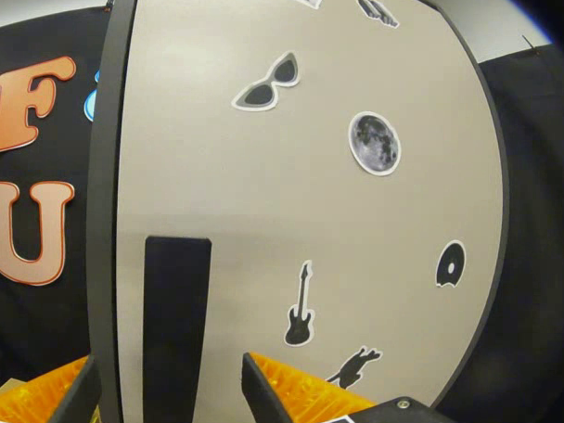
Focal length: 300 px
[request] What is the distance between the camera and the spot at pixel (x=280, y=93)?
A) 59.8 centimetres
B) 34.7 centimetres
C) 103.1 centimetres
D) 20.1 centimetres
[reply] D
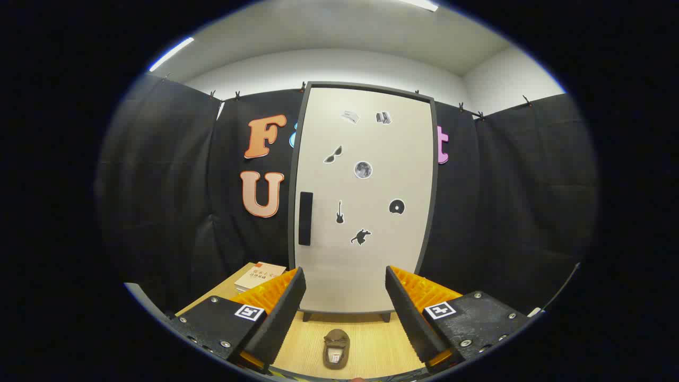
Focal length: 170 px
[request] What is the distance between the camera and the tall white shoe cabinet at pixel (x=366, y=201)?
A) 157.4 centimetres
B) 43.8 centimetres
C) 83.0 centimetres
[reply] B
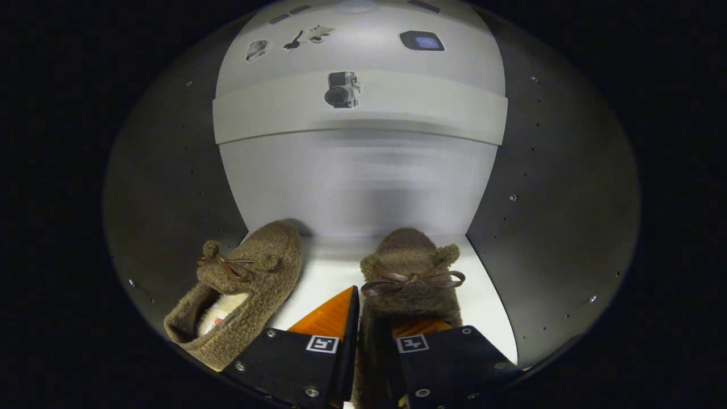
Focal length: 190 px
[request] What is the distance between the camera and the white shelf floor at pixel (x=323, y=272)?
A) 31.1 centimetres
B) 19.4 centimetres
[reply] B
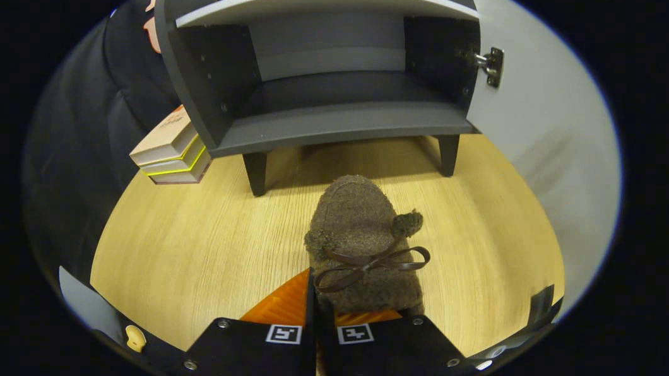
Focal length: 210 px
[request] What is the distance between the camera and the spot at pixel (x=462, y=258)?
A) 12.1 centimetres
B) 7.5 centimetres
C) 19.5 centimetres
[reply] C
